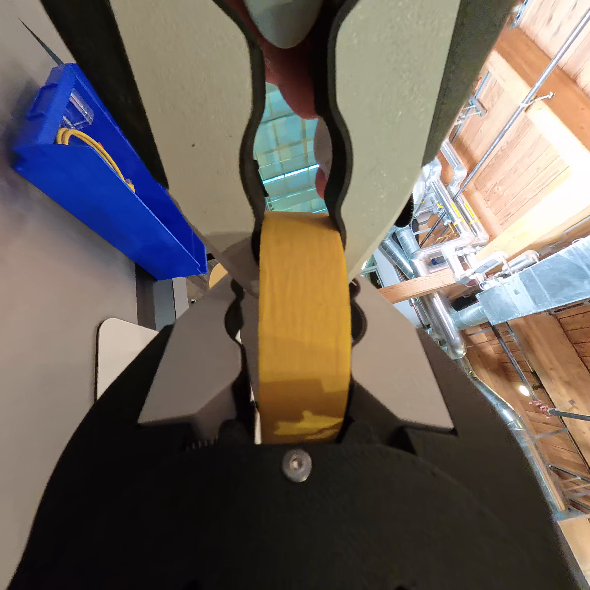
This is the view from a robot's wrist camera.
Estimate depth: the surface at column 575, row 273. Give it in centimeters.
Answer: Roughly 147 cm.
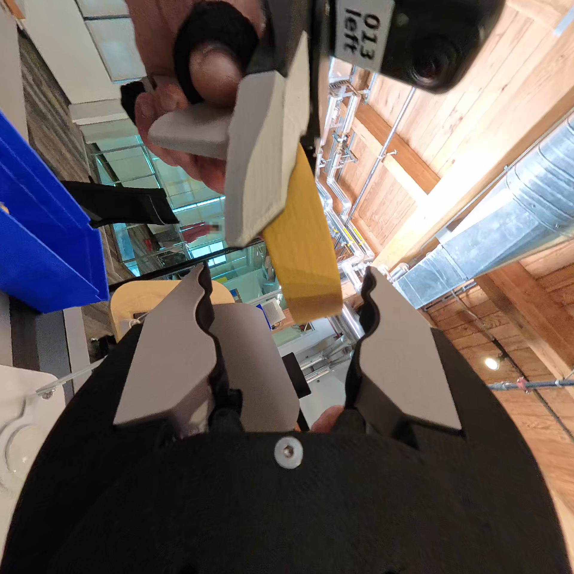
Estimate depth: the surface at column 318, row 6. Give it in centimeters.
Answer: Roughly 10 cm.
